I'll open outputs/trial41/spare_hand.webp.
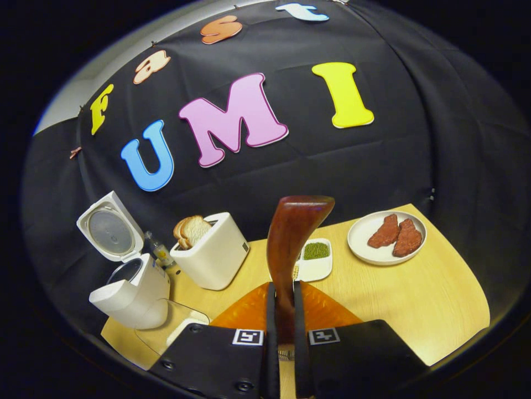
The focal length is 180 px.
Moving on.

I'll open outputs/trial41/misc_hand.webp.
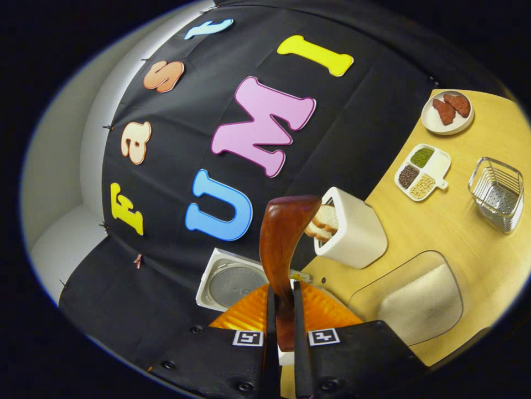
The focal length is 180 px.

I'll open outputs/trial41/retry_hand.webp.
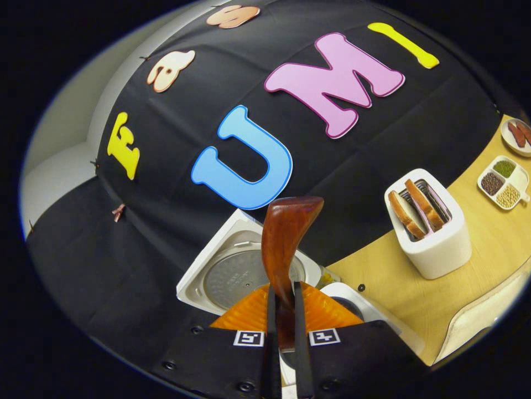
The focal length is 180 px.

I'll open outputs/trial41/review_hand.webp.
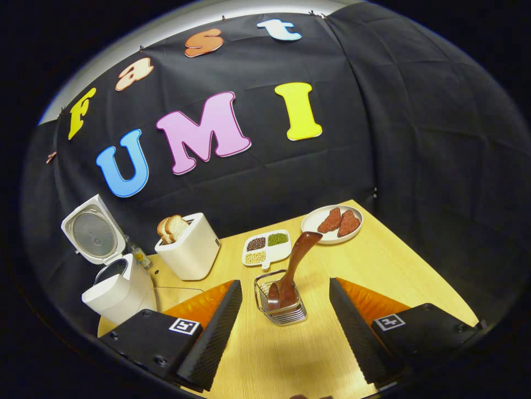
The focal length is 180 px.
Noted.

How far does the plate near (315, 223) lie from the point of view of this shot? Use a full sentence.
The distance from the camera to the plate near (315, 223) is 581 mm.
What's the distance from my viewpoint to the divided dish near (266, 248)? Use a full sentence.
Measured from the camera, the divided dish near (266, 248) is 532 mm away.
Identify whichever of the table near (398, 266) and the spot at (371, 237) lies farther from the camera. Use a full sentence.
In this photo, of the table near (398, 266) and the spot at (371, 237), the more distant one is the spot at (371, 237).
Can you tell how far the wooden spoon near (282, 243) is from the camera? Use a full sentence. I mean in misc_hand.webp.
The range from the camera to the wooden spoon near (282, 243) is 95 mm.
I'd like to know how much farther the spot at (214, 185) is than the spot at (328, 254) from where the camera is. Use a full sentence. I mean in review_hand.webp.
From the camera, the spot at (214, 185) is more distant than the spot at (328, 254) by 312 mm.
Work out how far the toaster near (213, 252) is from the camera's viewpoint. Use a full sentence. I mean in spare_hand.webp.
The toaster near (213, 252) lies at roughly 423 mm from the camera.
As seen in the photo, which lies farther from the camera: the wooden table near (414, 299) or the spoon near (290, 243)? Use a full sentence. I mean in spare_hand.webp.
Comparing how far the wooden table near (414, 299) and the spoon near (290, 243) are from the camera, the farther is the wooden table.
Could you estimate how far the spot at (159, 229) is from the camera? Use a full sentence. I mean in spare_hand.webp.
The range from the camera to the spot at (159, 229) is 815 mm.
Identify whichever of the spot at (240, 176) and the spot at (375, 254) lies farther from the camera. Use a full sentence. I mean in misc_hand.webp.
Measured from the camera, the farther of the spot at (240, 176) and the spot at (375, 254) is the spot at (240, 176).
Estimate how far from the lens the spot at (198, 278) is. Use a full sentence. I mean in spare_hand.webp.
In camera coordinates, the spot at (198, 278) has a depth of 415 mm.
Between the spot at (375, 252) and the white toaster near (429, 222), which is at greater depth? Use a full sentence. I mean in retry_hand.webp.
Comparing the spot at (375, 252) with the white toaster near (429, 222), the object at greater depth is the spot at (375, 252).
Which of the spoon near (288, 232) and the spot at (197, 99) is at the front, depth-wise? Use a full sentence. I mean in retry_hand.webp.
Of the spoon near (288, 232) and the spot at (197, 99), the camera is closer to the spoon near (288, 232).
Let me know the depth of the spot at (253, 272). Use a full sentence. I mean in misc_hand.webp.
Seen from the camera, the spot at (253, 272) lies at a depth of 482 mm.
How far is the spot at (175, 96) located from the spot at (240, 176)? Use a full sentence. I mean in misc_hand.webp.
In the real scene, the spot at (175, 96) and the spot at (240, 176) are separated by 534 mm, point to point.
